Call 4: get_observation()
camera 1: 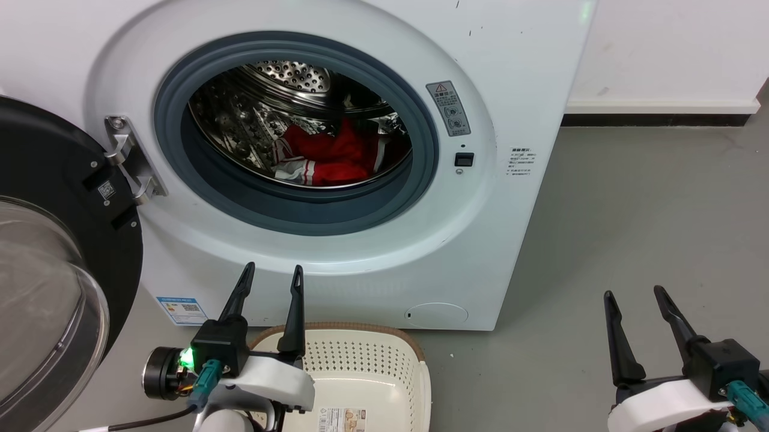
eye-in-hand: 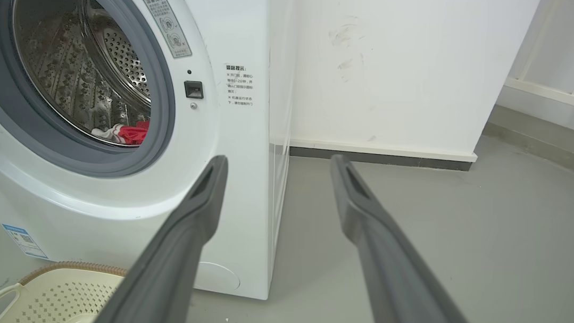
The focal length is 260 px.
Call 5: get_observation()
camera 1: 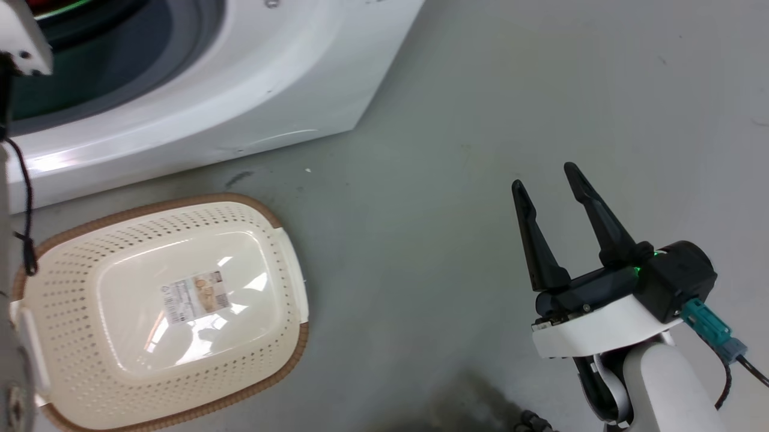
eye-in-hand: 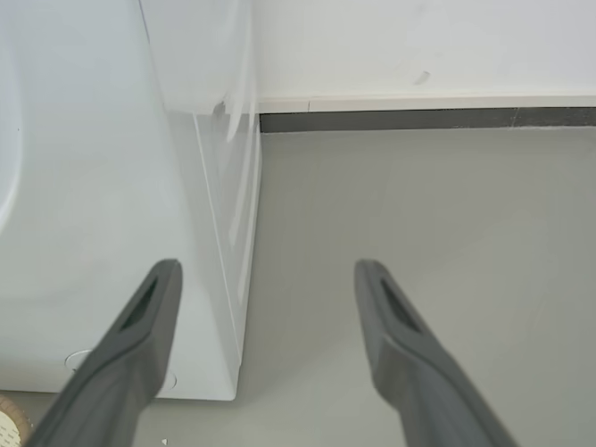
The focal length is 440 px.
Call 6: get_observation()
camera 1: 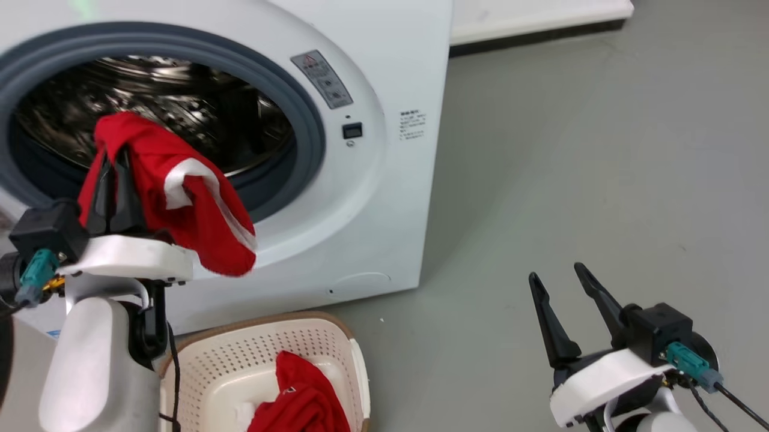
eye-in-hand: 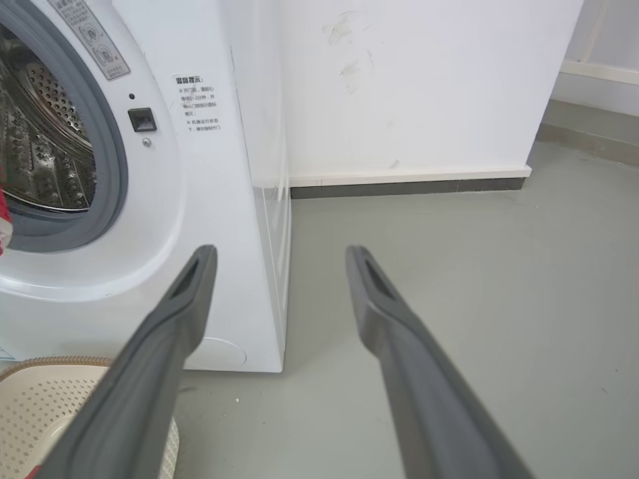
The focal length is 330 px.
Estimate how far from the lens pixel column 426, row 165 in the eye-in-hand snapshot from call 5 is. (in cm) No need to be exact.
83 cm
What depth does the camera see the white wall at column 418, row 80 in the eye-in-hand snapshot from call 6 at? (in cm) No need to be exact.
82 cm
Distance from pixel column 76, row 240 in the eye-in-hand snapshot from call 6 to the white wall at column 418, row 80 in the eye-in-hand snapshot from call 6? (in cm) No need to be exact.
81 cm
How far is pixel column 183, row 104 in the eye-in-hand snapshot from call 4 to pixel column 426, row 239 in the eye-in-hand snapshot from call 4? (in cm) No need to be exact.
72 cm
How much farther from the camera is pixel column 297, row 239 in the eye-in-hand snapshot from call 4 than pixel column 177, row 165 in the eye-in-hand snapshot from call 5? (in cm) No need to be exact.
48 cm
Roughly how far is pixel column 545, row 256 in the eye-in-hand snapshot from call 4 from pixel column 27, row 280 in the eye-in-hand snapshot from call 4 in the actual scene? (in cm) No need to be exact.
118 cm
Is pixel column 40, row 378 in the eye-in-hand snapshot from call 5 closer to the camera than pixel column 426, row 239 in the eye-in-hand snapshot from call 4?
yes
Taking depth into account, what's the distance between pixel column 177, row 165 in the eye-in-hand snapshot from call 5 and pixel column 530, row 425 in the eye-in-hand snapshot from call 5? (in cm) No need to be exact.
48 cm
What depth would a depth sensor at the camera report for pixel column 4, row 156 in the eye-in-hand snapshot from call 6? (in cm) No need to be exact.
50 cm
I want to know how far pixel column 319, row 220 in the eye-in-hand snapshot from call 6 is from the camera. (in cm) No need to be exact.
96 cm
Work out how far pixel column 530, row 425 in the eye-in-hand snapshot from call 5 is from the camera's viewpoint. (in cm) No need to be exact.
49 cm
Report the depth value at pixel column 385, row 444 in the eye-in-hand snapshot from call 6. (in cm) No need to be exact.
51 cm
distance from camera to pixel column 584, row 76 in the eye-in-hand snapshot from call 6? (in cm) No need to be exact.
122 cm
